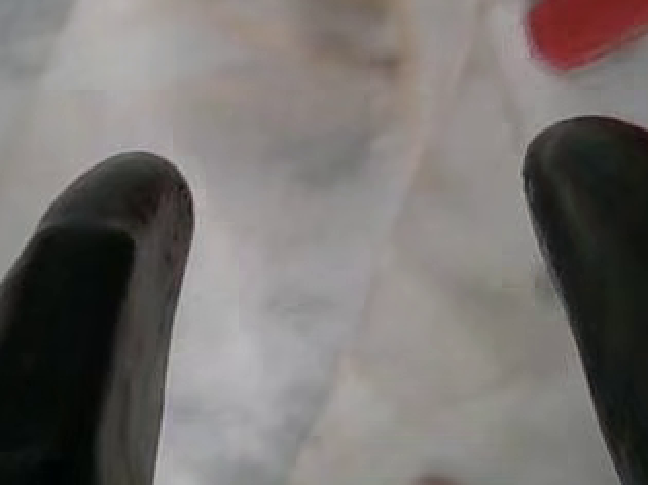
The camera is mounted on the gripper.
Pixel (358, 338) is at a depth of 0.709 meters.
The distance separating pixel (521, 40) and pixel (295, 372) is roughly 0.350 meters.
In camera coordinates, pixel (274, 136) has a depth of 0.689 meters.
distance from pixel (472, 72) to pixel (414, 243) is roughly 0.157 meters
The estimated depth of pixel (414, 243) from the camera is 0.722 meters.
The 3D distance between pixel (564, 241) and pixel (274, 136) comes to 0.605 meters.
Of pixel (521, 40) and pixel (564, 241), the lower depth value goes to pixel (564, 241).
